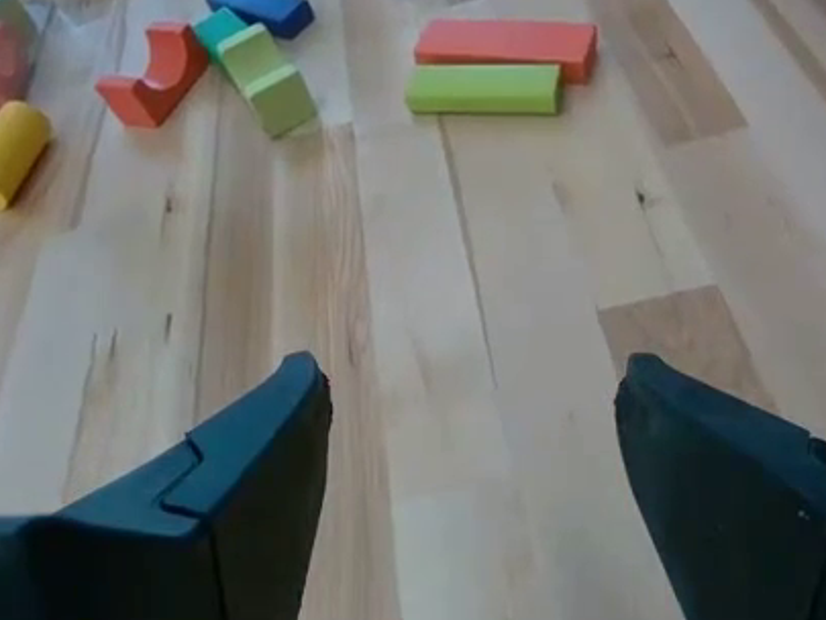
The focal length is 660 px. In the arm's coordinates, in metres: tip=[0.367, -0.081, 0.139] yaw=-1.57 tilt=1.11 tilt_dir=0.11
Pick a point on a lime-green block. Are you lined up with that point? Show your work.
Lime-green block: pixel (451, 90)
Where the gripper would land if lowered vertically: (537, 610)
Gap right in the picture ~ -0.009 m
Gap up in the picture ~ 0.228 m
Picture right, in the arm's axes = (cos(yaw), sin(yaw)) = (cos(-1.57), sin(-1.57)) = (0.001, -1.000)
Picture up, in the arm's axes = (-sin(yaw), cos(yaw)) = (1.000, 0.001)
Move = gap right * picture right + gap up * picture up = -0.009 * (0.001, -1.000) + 0.228 * (1.000, 0.001) = (0.228, 0.009) m
Goal = tip + move = (0.367, -0.081) + (0.228, 0.009) = (0.595, -0.072) m
Distance to move = sqrt(0.228**2 + 0.009**2) = 0.228 m
Lined up (within 0.02 m)? 0.228 >= 0.02, so no
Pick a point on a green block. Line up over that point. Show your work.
Green block: pixel (251, 56)
Where the gripper would land if lowered vertically: (537, 610)
Gap right in the picture ~ -0.116 m
Gap up in the picture ~ 0.275 m
Picture right, in the arm's axes = (cos(yaw), sin(yaw)) = (cos(-1.57), sin(-1.57)) = (0.001, -1.000)
Picture up, in the arm's axes = (-sin(yaw), cos(yaw)) = (1.000, 0.001)
Move = gap right * picture right + gap up * picture up = -0.116 * (0.001, -1.000) + 0.275 * (1.000, 0.001) = (0.275, 0.116) m
Goal = tip + move = (0.367, -0.081) + (0.275, 0.116) = (0.642, 0.035) m
Distance to move = sqrt(0.275**2 + 0.116**2) = 0.298 m
Lined up before the move (within 0.02 m)? 0.298 >= 0.02, so no
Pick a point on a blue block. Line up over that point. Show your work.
Blue block: pixel (266, 5)
Where the gripper would land if lowered vertically: (537, 610)
Gap right in the picture ~ -0.117 m
Gap up in the picture ~ 0.334 m
Picture right, in the arm's axes = (cos(yaw), sin(yaw)) = (cos(-1.57), sin(-1.57)) = (0.001, -1.000)
Picture up, in the arm's axes = (-sin(yaw), cos(yaw)) = (1.000, 0.001)
Move = gap right * picture right + gap up * picture up = -0.117 * (0.001, -1.000) + 0.334 * (1.000, 0.001) = (0.334, 0.117) m
Goal = tip + move = (0.367, -0.081) + (0.334, 0.117) = (0.701, 0.036) m
Distance to move = sqrt(0.334**2 + 0.117**2) = 0.354 m
Lined up before the move (within 0.02 m)? 0.354 >= 0.02, so no
